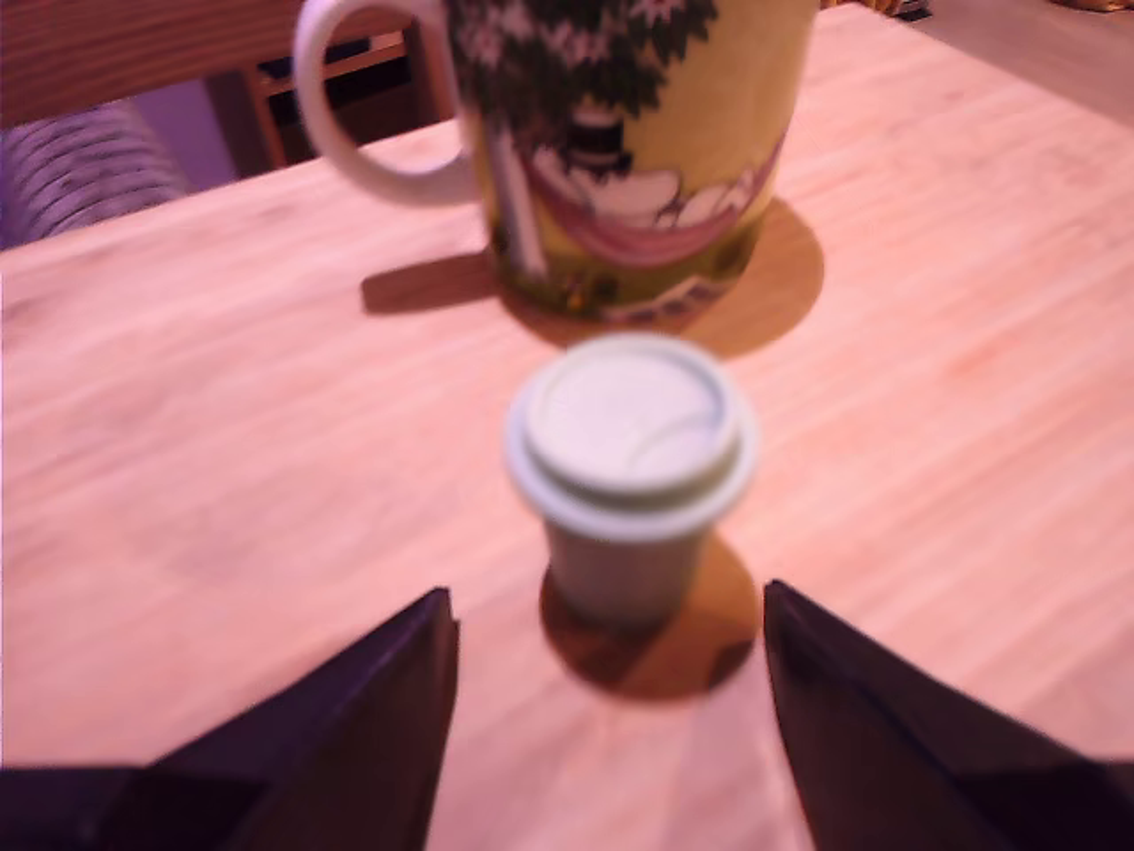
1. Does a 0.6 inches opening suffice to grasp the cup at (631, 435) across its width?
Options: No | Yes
No
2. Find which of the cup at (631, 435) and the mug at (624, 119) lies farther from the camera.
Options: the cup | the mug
the mug
